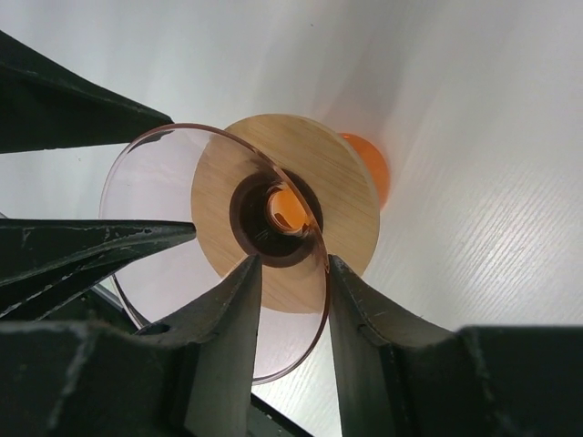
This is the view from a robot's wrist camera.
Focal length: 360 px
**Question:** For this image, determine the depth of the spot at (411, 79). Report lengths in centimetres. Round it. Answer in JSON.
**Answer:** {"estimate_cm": 29}

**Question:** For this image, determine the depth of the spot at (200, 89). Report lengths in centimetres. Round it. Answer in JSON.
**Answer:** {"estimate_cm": 37}

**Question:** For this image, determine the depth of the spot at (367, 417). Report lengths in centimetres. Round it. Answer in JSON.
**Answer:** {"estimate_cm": 7}

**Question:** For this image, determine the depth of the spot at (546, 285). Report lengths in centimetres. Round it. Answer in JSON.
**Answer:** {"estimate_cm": 29}

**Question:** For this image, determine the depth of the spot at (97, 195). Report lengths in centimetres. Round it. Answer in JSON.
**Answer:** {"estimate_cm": 46}

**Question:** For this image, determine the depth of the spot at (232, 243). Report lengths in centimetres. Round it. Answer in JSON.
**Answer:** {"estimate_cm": 22}

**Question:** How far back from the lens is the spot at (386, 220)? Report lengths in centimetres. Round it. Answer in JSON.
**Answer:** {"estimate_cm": 32}

